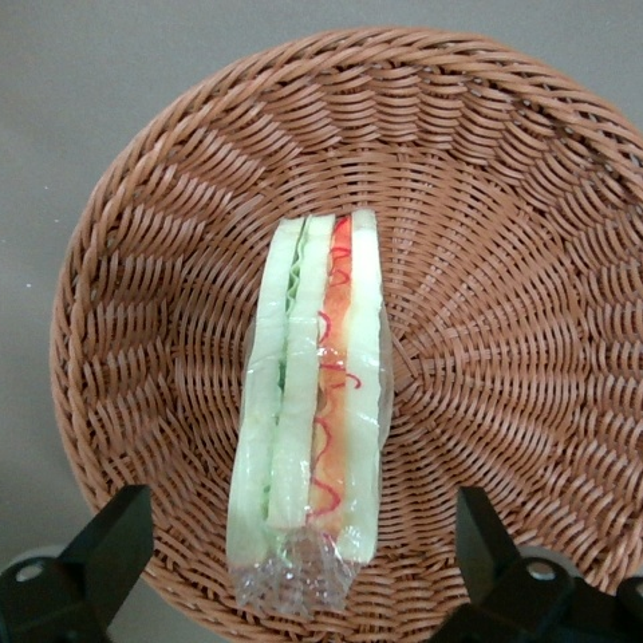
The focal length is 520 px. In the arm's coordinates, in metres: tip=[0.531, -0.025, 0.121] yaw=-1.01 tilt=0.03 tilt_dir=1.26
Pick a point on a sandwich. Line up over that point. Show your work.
Sandwich: at (318, 389)
Going straight down, the gripper lands at: (308, 492)
Error right in the picture ~ 0.002 m
Error up in the picture ~ 0.028 m
Picture right, in the arm's axes = (cos(yaw), sin(yaw)) = (cos(-1.01), sin(-1.01)) = (0.532, -0.847)
Picture up, in the arm's axes = (-sin(yaw), cos(yaw)) = (0.847, 0.532)
Move = error right * picture right + error up * picture up = 0.002 * (0.532, -0.847) + 0.028 * (0.847, 0.532) = (0.025, 0.013) m
Target = tip + move = (0.531, -0.025) + (0.025, 0.013) = (0.556, -0.012) m
Length of the move = sqrt(0.025**2 + 0.013**2) = 0.028 m
Lined up already (within 0.02 m)? 0.028 >= 0.02, so no
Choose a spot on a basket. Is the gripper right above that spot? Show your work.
Basket: at (557, 336)
Going straight down, the gripper lands at: (308, 492)
Error right in the picture ~ 0.117 m
Error up in the picture ~ 0.033 m
Picture right, in the arm's axes = (cos(yaw), sin(yaw)) = (cos(-1.01), sin(-1.01)) = (0.532, -0.847)
Picture up, in the arm's axes = (-sin(yaw), cos(yaw)) = (0.847, 0.532)
Move = error right * picture right + error up * picture up = 0.117 * (0.532, -0.847) + 0.033 * (0.847, 0.532) = (0.090, -0.082) m
Target = tip + move = (0.531, -0.025) + (0.090, -0.082) = (0.621, -0.107) m
Length of the move = sqrt(0.090**2 + (-0.082)**2) = 0.122 m
Lined up (within 0.02 m)? 0.122 >= 0.02, so no
